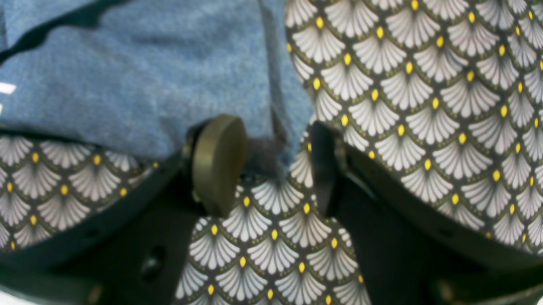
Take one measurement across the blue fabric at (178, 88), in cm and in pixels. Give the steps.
Real size: about 16.3 cm
Endpoints: (17, 88), (302, 88)
Size in the image = 302 - 17 = 285 px
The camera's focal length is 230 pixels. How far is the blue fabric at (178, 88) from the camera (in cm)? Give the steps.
Depth = focal length * real size / size in the image = 230 * 16.3 / 285 = 13.2 cm
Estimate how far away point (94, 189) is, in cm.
14.5
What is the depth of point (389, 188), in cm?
6.9
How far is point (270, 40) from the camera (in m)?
0.137
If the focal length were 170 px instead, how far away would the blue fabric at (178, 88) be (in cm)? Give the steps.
Depth = focal length * real size / size in the image = 170 * 16.3 / 285 = 9.7 cm
